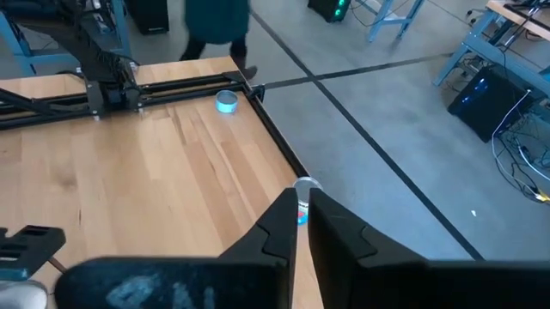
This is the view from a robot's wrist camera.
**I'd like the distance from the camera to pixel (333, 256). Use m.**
0.078 m

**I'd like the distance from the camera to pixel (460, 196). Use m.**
1.965 m

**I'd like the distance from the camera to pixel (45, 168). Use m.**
0.602 m

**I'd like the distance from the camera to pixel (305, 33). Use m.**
3.191 m

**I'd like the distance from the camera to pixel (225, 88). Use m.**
0.879 m

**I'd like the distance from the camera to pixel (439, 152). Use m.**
2.252 m

